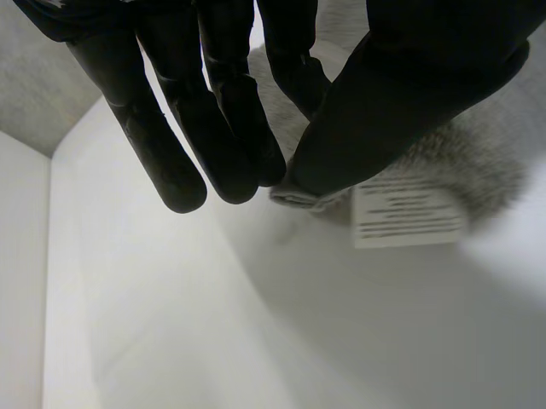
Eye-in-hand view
[INFO] nearer of pixel (x=80, y=97) and pixel (x=274, y=382): Pixel (x=274, y=382).
[INFO] front-most of pixel (x=317, y=332), pixel (x=241, y=241): Pixel (x=317, y=332).
[INFO] depth at pixel (x=493, y=322): 13 centimetres.
[INFO] camera depth of pixel (x=117, y=177): 41 centimetres.
[INFO] lens-to-pixel (x=62, y=60) distance: 58 centimetres.
